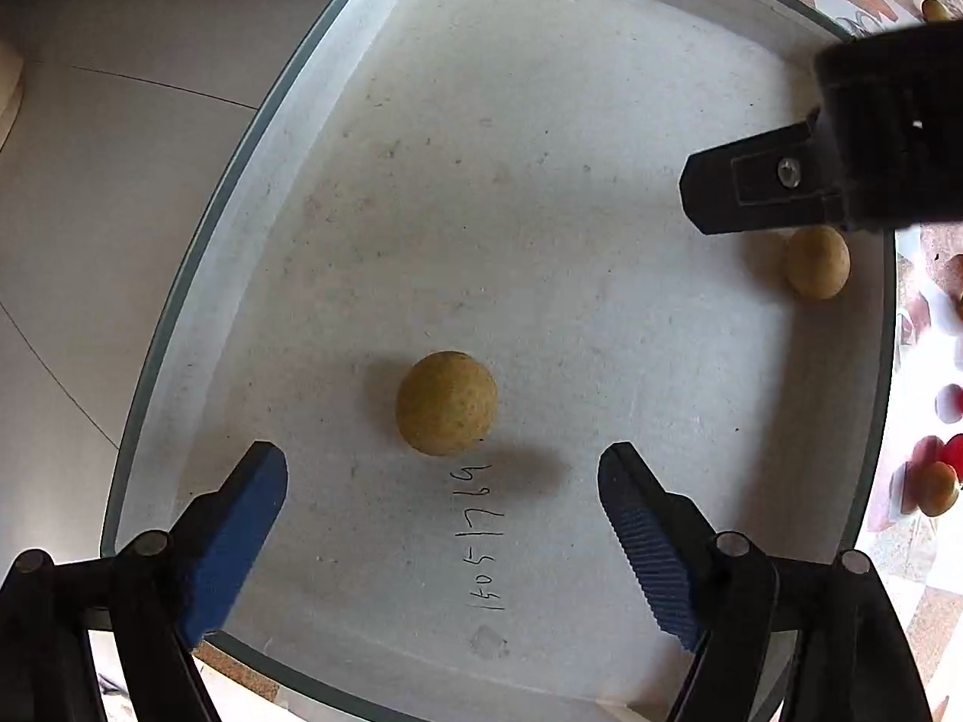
The estimated width of the round brown-yellow fruit at (x=447, y=393) is 28 millimetres.
The direct distance between the white shallow tray at (x=460, y=166) and the round brown-yellow fruit at (x=447, y=393) works out to 79 millimetres.
Out of the white shallow tray at (x=460, y=166) and the round brown-yellow fruit at (x=447, y=393), the one further from the camera is the white shallow tray.
